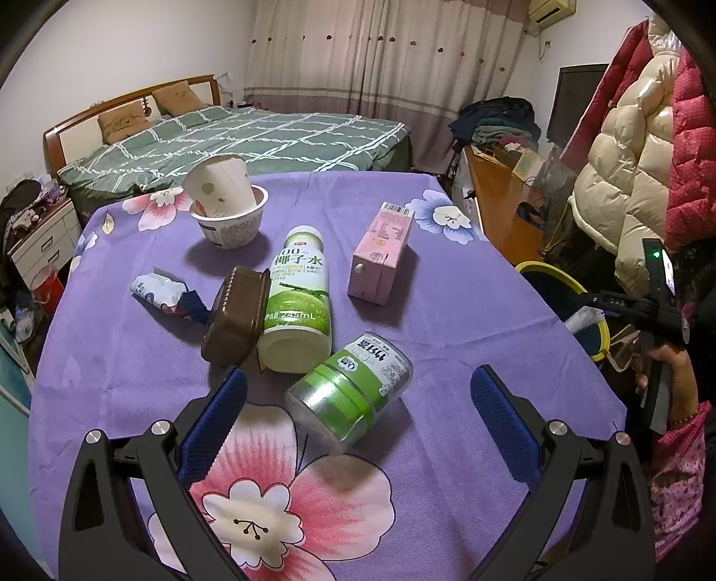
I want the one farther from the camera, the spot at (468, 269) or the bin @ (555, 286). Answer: bin @ (555, 286)
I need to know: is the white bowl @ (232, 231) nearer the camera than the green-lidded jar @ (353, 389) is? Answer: No
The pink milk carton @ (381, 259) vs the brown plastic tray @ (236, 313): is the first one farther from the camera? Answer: Yes
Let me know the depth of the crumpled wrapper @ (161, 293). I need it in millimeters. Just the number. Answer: 214
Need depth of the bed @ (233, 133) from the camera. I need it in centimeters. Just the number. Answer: 137.4
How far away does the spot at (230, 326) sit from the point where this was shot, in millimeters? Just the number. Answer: 152
